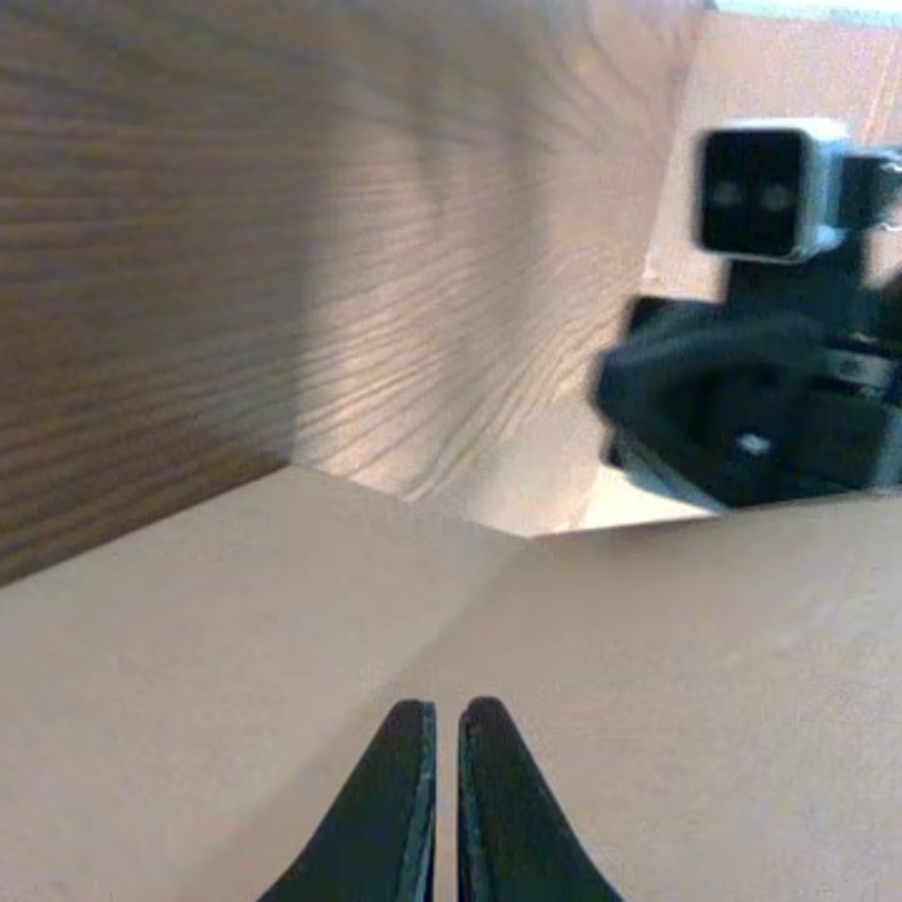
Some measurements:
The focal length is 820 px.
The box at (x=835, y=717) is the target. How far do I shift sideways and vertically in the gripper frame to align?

right 0.068 meters; down 0.030 meters

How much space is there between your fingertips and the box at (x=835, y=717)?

~0.082 meters

